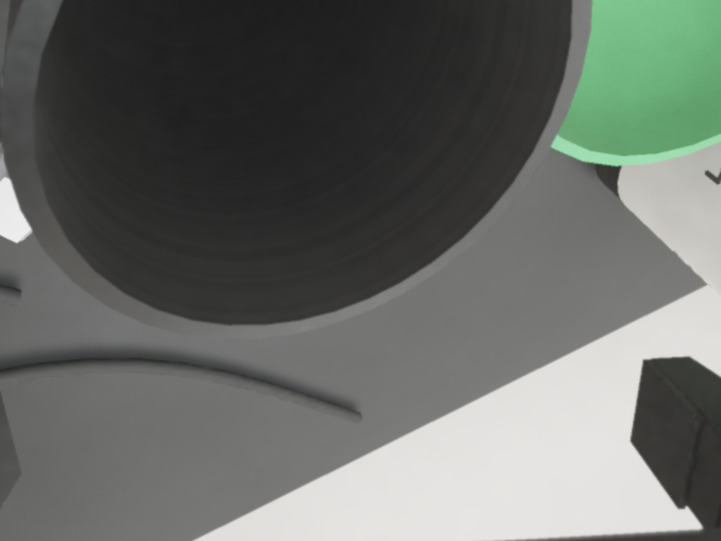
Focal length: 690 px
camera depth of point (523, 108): 10.4 centimetres
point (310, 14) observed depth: 14.5 centimetres
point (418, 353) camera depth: 33.0 centimetres
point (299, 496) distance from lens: 59.1 centimetres
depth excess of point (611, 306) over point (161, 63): 23.6 centimetres
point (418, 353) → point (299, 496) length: 31.4 centimetres
